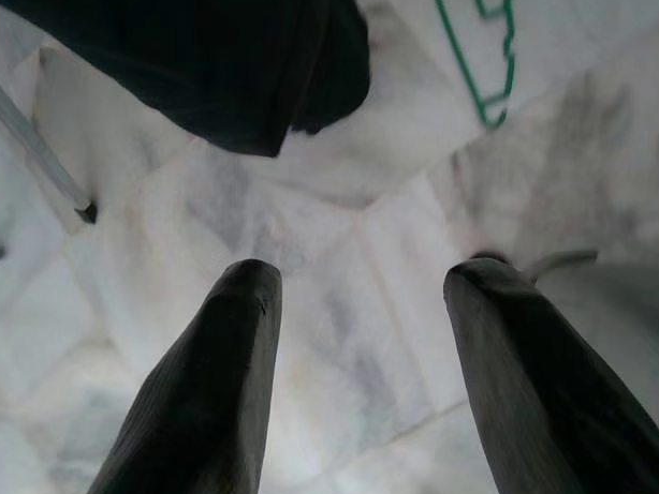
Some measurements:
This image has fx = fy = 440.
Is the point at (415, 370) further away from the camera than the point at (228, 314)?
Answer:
yes
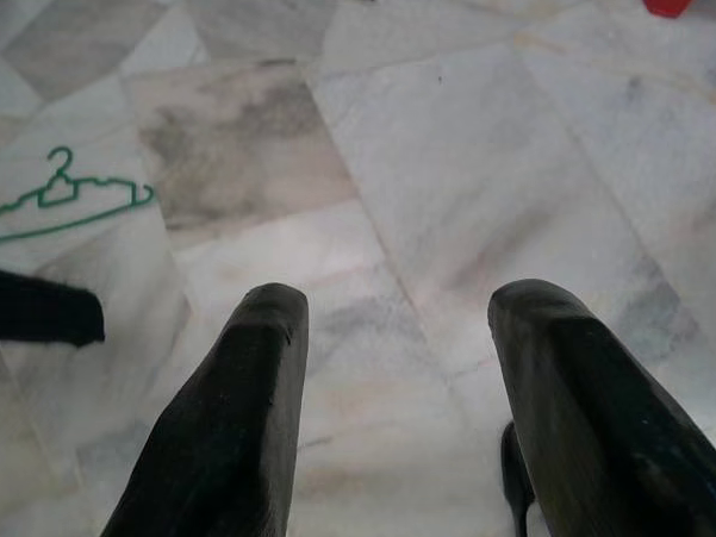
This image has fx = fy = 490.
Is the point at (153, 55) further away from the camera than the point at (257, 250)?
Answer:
yes
